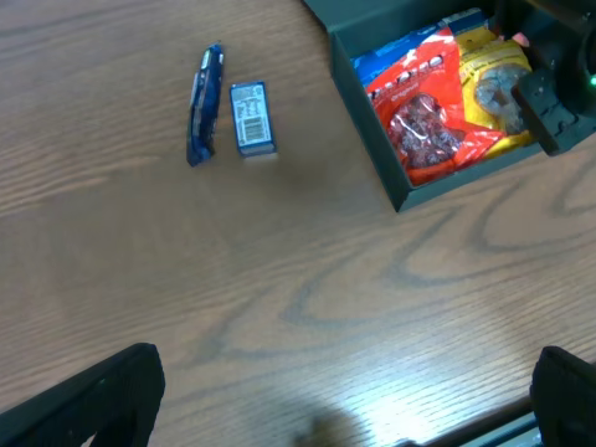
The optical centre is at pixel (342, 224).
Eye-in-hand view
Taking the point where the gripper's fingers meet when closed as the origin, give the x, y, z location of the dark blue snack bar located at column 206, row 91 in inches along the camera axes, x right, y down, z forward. (-5.8, -7.0, 13.5)
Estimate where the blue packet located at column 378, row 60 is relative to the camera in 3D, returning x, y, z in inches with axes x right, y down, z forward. (1.5, -6.9, 16.9)
